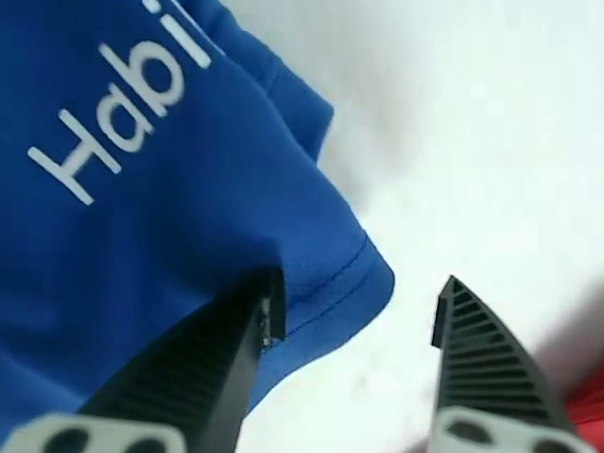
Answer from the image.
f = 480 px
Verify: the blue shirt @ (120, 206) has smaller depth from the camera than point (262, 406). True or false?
true
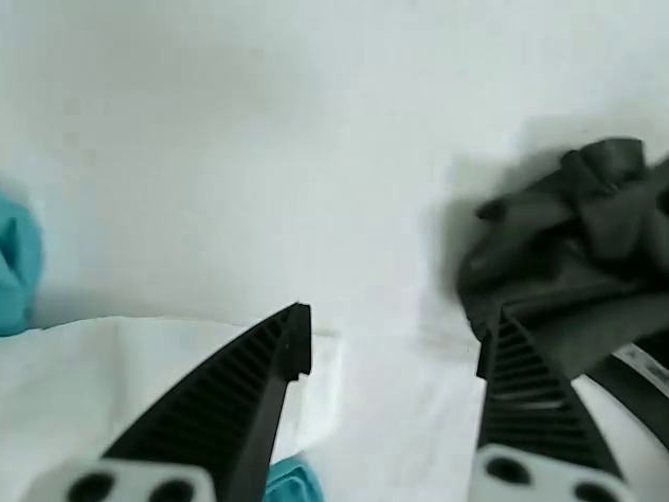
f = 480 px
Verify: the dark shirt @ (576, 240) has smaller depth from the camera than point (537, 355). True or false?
false
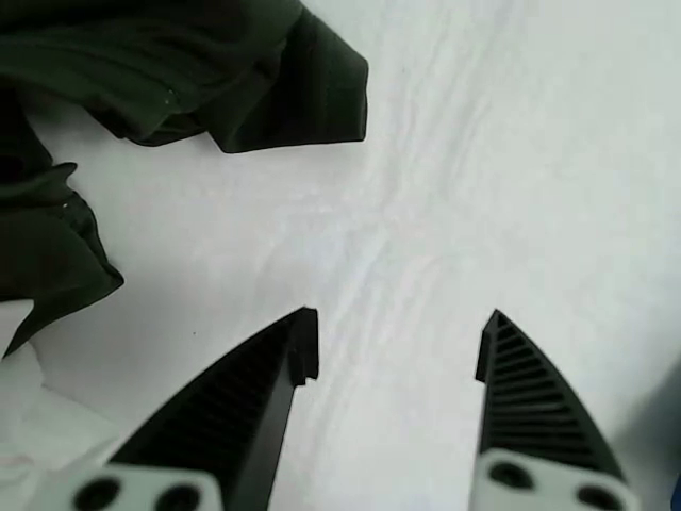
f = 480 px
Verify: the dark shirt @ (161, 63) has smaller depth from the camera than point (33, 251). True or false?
true
